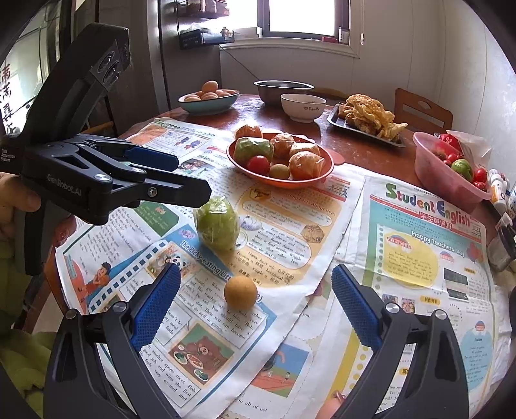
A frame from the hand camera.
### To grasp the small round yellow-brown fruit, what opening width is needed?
2.6cm

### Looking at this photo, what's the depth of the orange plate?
22.3cm

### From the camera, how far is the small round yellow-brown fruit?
13.4cm

